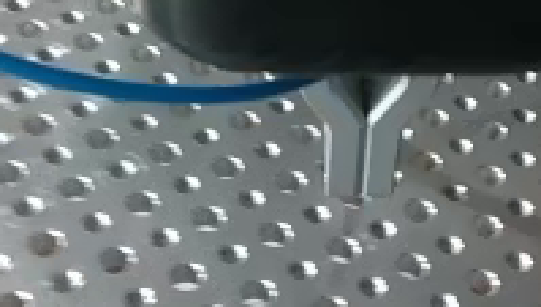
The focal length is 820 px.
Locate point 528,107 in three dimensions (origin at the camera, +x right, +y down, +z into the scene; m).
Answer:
(0.088, -0.016, 0.278)

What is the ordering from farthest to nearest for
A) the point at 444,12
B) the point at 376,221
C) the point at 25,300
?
1. the point at 376,221
2. the point at 25,300
3. the point at 444,12

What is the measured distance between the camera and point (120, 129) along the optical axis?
0.257m

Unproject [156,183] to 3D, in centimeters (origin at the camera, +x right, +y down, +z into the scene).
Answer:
(-3.4, 0.9, 24.5)

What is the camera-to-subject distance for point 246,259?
0.755ft

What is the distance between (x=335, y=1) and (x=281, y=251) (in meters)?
0.156

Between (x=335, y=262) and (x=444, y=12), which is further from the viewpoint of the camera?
(x=335, y=262)

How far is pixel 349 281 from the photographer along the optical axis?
22.8cm

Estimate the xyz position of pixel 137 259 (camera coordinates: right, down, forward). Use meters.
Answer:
(-0.036, 0.029, 0.228)

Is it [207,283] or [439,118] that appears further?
[439,118]

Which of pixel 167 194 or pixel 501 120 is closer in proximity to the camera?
pixel 167 194

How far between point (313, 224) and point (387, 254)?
23 mm

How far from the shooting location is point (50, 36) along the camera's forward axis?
0.282 metres

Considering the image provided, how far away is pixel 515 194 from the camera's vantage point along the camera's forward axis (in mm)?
253

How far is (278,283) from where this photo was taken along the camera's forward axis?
226 mm

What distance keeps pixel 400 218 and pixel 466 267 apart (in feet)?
0.077

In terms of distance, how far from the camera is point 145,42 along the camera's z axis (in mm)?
284

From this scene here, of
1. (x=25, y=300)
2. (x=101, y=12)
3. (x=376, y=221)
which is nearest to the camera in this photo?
(x=25, y=300)

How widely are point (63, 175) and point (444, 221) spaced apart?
113 millimetres

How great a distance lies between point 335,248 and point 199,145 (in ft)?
0.176

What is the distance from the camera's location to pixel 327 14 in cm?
8.5

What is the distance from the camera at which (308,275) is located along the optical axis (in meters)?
0.232

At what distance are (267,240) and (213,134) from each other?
4.1 cm
